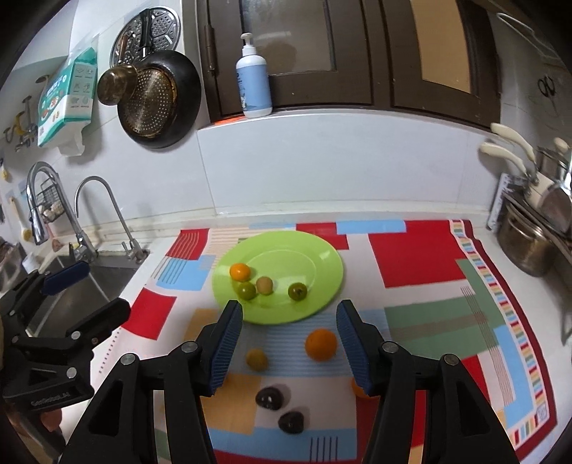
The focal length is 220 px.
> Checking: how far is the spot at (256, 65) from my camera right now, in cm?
30.1 centimetres
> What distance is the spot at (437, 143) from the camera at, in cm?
34.6 centimetres
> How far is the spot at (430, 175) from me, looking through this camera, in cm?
39.1 centimetres
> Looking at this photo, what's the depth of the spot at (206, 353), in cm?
7.6 centimetres
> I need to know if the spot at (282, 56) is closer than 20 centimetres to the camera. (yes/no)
no
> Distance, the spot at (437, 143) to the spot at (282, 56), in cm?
37.8 centimetres
